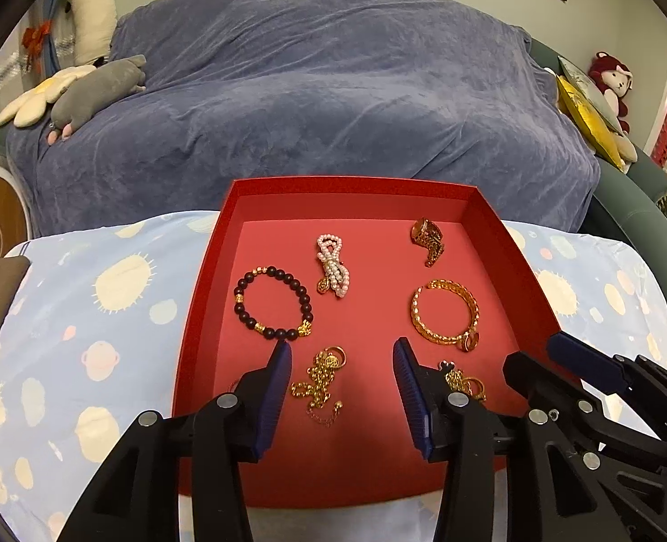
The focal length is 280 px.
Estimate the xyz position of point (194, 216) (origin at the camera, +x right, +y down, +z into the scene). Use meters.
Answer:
(-0.146, -0.058, 0.261)

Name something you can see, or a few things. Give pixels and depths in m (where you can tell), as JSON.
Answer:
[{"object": "gold watch", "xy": [427, 240], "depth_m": 0.247}, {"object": "crumpled gold chain", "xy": [320, 379]}, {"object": "open gold chain bangle", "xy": [445, 314]}, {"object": "soft blue-grey velvet cover", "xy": [320, 89], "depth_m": 0.601}, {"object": "shallow red tray", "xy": [208, 264], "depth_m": 0.172}]

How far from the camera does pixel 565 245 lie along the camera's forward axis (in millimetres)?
288

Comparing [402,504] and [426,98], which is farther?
[426,98]

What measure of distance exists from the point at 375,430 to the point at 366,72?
3.196ft

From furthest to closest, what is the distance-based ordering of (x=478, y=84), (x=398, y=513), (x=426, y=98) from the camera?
(x=478, y=84)
(x=426, y=98)
(x=398, y=513)

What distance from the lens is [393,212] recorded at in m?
0.267

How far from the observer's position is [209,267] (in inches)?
6.91

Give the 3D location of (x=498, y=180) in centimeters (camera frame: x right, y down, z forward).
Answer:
(47.0, -26.5, 66.8)

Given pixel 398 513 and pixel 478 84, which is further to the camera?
pixel 478 84

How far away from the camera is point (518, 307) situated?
0.191 m

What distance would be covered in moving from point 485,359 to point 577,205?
3.288ft

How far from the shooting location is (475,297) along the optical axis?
21.7 cm

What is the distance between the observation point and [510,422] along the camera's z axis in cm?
6.5

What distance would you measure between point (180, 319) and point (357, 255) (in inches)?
6.13

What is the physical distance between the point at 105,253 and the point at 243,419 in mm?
267

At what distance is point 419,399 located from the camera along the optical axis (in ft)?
0.256

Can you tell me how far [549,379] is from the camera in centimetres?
8.3
